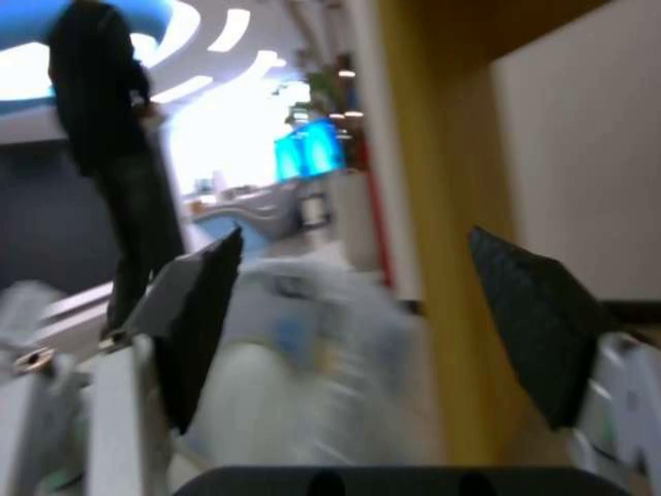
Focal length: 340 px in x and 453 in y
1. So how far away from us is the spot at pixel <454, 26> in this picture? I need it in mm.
about 635 millimetres
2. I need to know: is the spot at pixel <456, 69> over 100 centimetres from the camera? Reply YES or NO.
NO
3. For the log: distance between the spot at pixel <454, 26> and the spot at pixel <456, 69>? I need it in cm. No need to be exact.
about 7 centimetres
